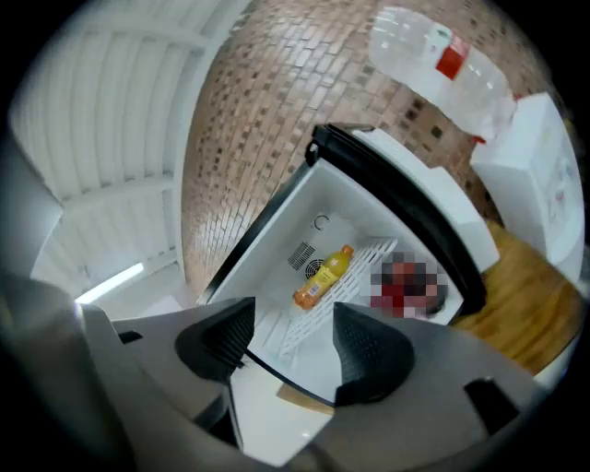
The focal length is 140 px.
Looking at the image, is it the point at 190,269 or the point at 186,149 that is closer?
the point at 186,149

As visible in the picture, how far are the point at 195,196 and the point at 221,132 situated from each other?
66.7 centimetres

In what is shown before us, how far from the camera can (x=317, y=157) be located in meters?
0.217

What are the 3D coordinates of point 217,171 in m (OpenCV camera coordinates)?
(-0.554, -0.441, 0.888)

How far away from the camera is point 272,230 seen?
0.258m

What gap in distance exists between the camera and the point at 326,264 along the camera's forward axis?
1.180 ft

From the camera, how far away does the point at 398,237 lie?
224mm

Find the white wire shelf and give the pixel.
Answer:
[364,268]

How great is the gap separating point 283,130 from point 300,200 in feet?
1.823

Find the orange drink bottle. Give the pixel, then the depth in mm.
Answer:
(324,276), 349 mm

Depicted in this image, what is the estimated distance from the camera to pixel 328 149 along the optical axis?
197 mm

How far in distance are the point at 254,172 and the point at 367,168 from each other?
2.338ft

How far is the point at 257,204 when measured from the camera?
83.5 centimetres

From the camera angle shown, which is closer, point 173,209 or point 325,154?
point 325,154

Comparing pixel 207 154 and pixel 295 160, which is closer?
pixel 295 160

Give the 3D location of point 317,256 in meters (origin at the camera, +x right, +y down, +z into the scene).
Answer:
(0.076, 0.080, 0.432)

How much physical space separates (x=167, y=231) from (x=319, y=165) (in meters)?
2.664

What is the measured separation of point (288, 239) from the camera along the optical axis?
384 mm

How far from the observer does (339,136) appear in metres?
0.173
